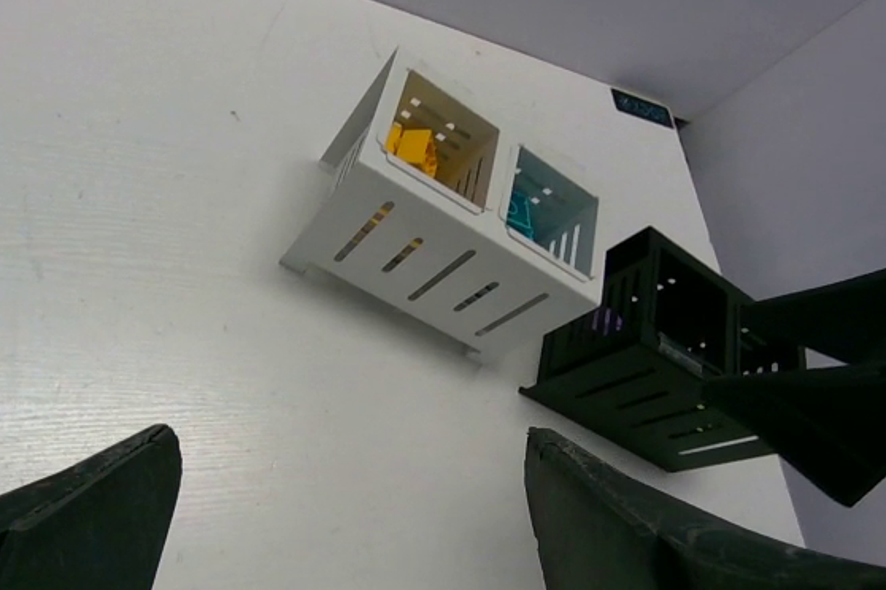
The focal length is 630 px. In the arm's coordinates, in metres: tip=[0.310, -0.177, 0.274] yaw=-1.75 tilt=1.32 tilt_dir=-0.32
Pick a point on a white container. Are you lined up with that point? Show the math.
White container: pixel (424, 241)
Spot straight below the gripper: (143, 551)
Error right in the picture ≈ 0.127 m
Error up in the picture ≈ 0.191 m
Picture right, in the arm's axes = (cos(yaw), sin(yaw)) = (cos(-1.75), sin(-1.75)) = (-0.178, -0.984)
Picture up, in the arm's axes = (-sin(yaw), cos(yaw)) = (0.984, -0.178)
Move = error right × picture right + error up × picture up = 0.127 × (-0.178, -0.984) + 0.191 × (0.984, -0.178) = (0.165, -0.159) m
New position = tip + move = (0.310, -0.177) + (0.165, -0.159) = (0.475, -0.336) m
Distance to move = √(0.165² + (-0.159)²) = 0.229 m
Lined up (within 0.02 m)? 0.229 ≥ 0.02, so no
